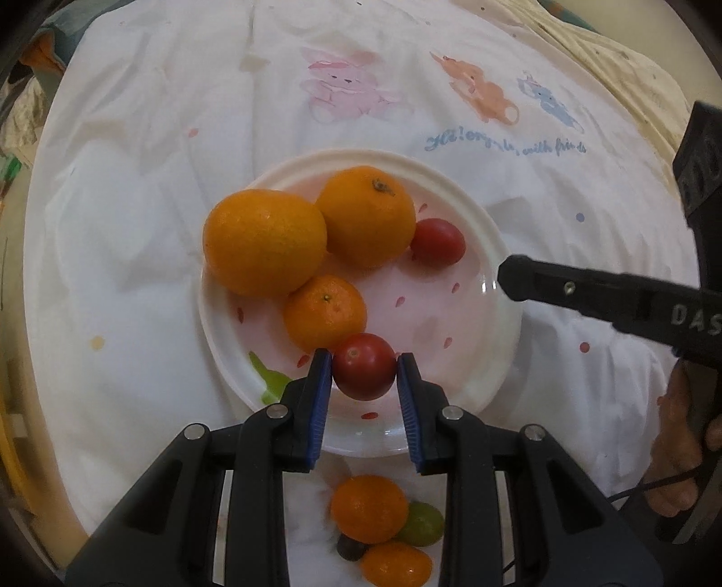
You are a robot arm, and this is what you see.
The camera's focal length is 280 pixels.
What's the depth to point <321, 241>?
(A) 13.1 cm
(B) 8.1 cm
A
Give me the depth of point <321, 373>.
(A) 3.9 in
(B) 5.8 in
A
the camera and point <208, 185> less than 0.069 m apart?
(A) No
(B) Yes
A
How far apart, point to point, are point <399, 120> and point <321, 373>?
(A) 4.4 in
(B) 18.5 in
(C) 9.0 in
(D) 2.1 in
C
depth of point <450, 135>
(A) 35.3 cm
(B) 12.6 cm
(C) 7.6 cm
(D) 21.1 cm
D
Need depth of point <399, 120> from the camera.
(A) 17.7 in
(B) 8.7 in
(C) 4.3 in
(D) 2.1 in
B
